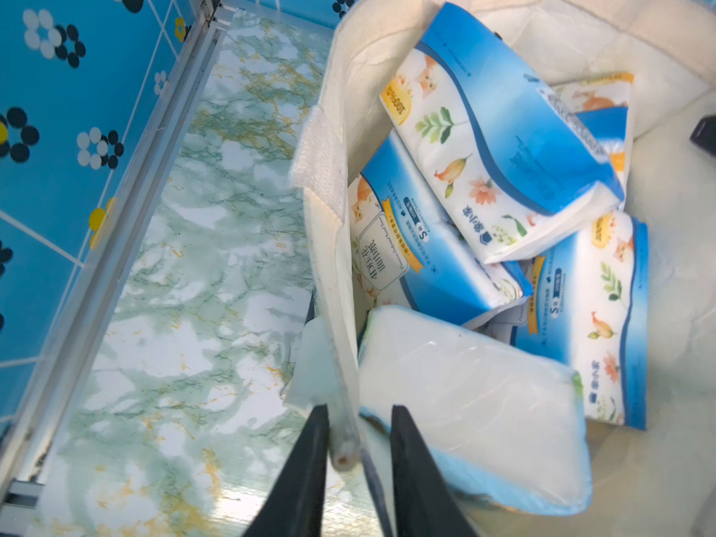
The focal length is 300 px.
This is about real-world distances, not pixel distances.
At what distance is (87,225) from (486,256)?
453 millimetres

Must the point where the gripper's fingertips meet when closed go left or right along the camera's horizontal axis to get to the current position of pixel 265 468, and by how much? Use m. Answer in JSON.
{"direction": "left", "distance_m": 0.100}

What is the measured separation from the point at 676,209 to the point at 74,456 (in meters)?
0.550

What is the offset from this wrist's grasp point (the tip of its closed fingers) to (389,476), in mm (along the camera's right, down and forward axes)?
(12, 19, 5)

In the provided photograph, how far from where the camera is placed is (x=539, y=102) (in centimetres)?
14.1

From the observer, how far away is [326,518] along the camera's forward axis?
13.49 inches

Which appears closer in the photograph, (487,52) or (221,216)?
(487,52)

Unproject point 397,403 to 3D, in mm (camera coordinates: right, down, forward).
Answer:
(17, 56, 136)

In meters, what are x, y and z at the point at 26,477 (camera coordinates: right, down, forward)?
(-0.325, 0.191, 0.300)

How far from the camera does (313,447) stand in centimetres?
7.7

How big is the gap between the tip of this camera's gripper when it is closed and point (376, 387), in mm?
43

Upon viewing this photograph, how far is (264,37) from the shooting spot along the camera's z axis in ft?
1.449

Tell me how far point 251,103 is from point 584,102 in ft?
1.274

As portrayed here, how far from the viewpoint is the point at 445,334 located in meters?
0.146

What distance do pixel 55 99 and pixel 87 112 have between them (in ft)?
0.130

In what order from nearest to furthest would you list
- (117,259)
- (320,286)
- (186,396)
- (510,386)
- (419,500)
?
(419,500) → (320,286) → (510,386) → (186,396) → (117,259)

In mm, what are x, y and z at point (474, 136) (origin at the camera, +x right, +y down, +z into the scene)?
(61, -65, 156)

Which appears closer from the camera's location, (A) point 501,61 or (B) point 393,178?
(A) point 501,61

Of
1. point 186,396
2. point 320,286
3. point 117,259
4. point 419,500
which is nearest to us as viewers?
point 419,500

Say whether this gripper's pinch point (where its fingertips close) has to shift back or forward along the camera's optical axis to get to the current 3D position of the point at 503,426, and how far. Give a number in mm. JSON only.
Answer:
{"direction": "forward", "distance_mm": 37}

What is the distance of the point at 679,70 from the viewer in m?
0.188

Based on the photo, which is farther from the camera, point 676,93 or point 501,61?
point 676,93

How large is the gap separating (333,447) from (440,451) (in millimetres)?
61

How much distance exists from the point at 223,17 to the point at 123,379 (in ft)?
1.637

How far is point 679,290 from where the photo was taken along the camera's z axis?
0.205 meters

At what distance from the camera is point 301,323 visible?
1.208ft

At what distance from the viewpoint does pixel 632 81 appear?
0.663ft
